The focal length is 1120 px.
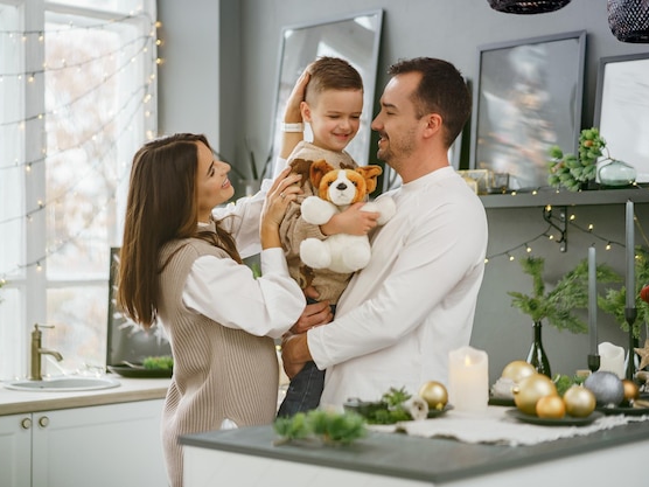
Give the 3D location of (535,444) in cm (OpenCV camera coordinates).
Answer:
(36, 34, 192)

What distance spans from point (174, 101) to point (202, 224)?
2811mm

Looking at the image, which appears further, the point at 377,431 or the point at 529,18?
the point at 529,18

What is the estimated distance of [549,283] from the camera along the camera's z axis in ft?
14.4

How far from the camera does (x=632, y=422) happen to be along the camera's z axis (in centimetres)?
220

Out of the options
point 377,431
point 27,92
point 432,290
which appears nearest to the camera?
point 377,431

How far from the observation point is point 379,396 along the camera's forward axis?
267cm

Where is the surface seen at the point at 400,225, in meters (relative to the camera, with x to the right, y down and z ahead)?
(0.19, -0.04, 2.75)

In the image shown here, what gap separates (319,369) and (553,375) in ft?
5.60

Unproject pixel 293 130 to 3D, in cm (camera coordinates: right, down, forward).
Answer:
(-9, -32, 321)

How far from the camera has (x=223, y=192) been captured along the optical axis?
9.17ft

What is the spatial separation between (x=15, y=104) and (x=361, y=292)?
2752mm

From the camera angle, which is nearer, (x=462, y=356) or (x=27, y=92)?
(x=462, y=356)

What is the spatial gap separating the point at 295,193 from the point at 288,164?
16 cm

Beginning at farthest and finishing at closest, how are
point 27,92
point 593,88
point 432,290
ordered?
point 27,92 → point 593,88 → point 432,290

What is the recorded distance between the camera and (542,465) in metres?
1.88

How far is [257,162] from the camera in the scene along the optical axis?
549cm

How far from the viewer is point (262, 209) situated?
311 cm

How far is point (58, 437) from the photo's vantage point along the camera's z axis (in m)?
4.12

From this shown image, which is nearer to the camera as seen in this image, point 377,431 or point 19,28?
point 377,431

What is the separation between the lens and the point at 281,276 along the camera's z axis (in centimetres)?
269

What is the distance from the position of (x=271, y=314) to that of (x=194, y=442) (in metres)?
0.61

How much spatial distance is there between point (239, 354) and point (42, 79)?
2.77m
